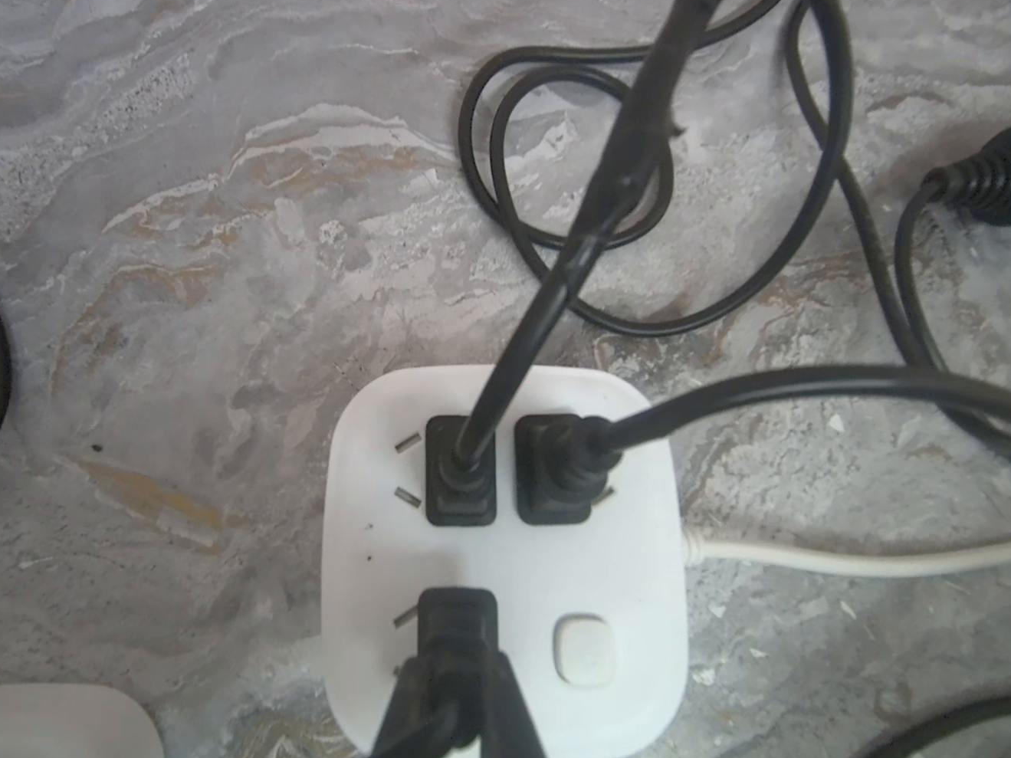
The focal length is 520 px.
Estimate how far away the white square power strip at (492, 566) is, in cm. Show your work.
Real span ≈ 9.4 cm
Endpoints: (322, 566), (683, 566)
Apparent span = 683 − 322 = 361 px
Distance = focal length × real span / apparent span = 520 × 9.4 / 361 = 13.5 cm
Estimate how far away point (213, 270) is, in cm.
17.2
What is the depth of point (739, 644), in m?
0.16
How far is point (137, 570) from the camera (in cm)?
15.4
